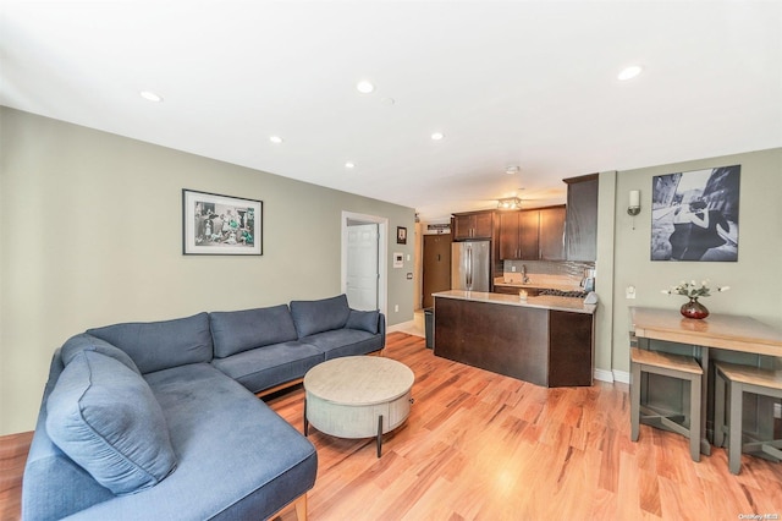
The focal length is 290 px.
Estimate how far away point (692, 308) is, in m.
2.362
